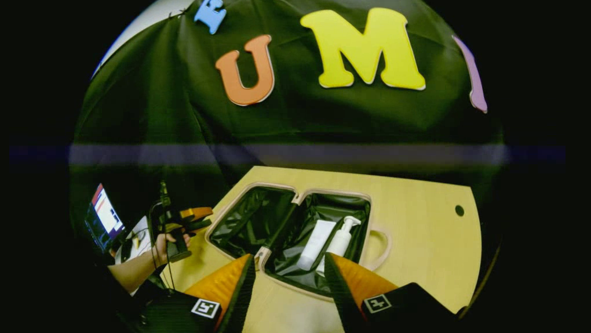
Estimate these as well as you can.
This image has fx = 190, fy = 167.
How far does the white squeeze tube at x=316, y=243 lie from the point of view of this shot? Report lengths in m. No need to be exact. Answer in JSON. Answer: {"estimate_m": 0.47}
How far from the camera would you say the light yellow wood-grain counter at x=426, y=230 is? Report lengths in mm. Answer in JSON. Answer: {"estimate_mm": 435}
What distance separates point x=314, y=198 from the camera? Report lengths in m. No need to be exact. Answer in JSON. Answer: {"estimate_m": 0.63}
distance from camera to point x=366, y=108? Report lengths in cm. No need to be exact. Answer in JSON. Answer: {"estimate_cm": 66}
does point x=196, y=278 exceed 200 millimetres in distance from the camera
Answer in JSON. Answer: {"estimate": true}
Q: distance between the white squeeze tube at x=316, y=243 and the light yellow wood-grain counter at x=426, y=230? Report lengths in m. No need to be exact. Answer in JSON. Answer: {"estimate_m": 0.34}
